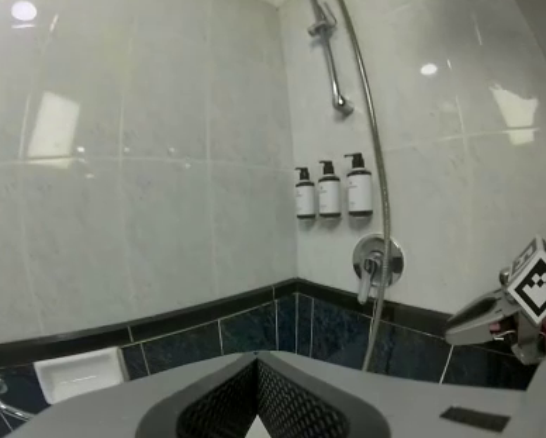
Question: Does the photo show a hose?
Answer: yes

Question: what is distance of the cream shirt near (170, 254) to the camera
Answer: not in frame

